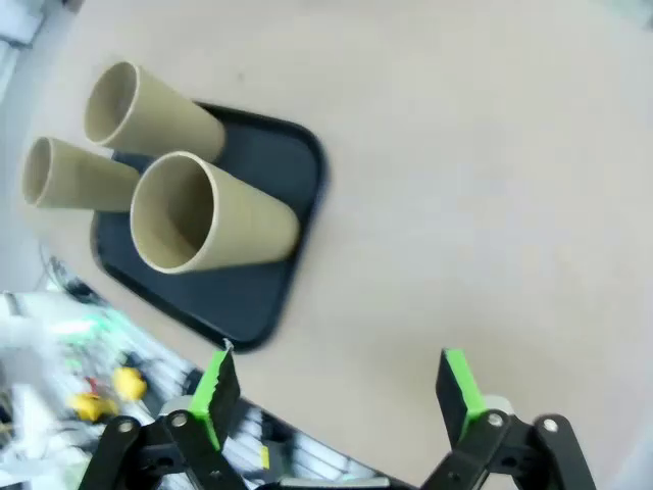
How much distance separates the camera from pixel (x=489, y=70) in cm? Format: JSON
Answer: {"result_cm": 33.0}
Pixel (x=232, y=381) vs pixel (x=124, y=384): is the first one farther from the camera? Format: JSON
Answer: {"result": false}
Depth of pixel (x=383, y=184) from the viewer in cm? Format: JSON
Answer: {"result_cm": 36.5}
How far is pixel (x=383, y=184) located from pixel (x=489, y=70) in cm? Format: JSON
Answer: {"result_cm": 17.0}
Quick one: depth of pixel (x=557, y=340) in cm? Format: JSON
Answer: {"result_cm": 30.6}
How far are pixel (x=589, y=51) and pixel (x=124, y=384) from each other in cm? Format: JSON
Answer: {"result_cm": 91.5}
depth of pixel (x=589, y=51)
Give it in cm. Format: JSON
Answer: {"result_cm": 29.2}
